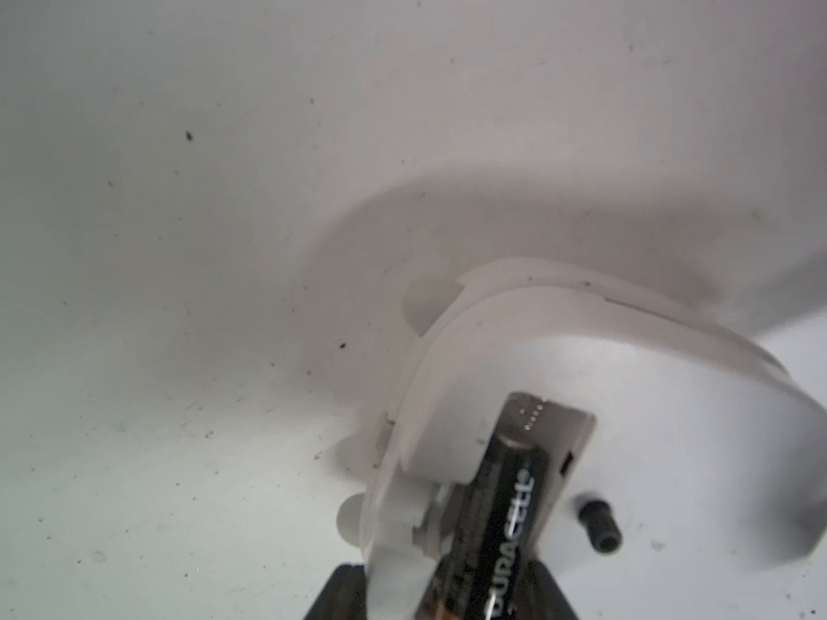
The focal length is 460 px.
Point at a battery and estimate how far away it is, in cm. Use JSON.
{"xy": [502, 496], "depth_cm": 8.5}
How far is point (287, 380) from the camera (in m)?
0.116
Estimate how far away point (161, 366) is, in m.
0.113
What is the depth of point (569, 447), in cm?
8.5
